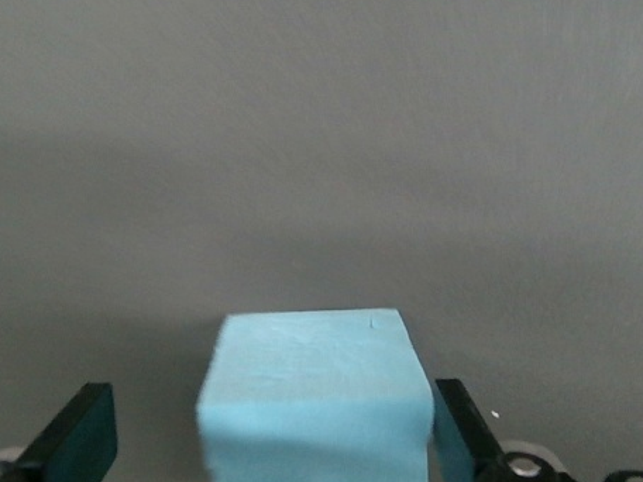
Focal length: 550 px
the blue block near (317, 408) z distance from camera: 14.6 centimeters
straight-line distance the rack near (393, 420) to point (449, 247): not in frame
